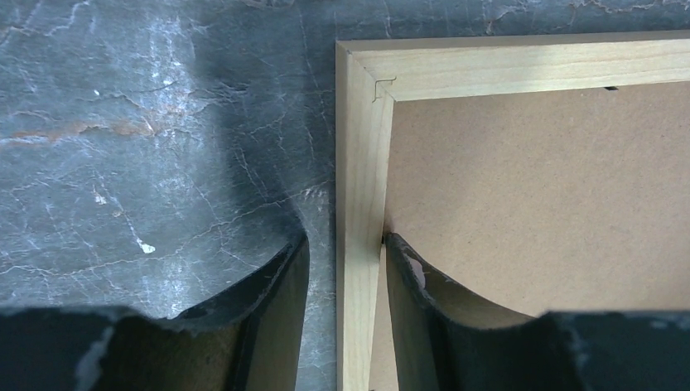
> Please tell me the depth of the wood strip seen at (358, 162) as seen from the camera.
About 124 mm
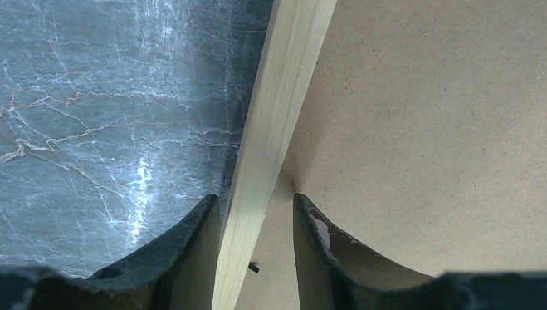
> Please tell me the depth of pixel (139, 5) as seen from the camera.
About 110 mm
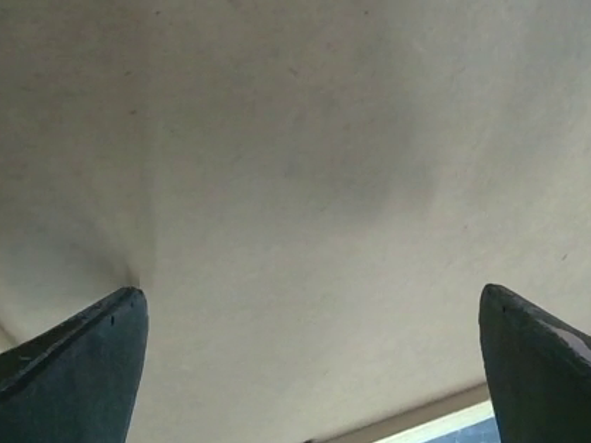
> Please tell me the depth of the panel seen at (346, 96) as seen from the camera.
About 140 mm
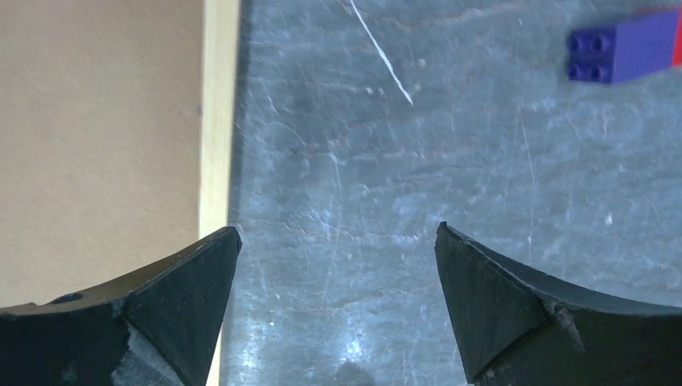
> Please tell me the depth of the strip seen at (217, 121) as seen from the camera.
About 188 mm
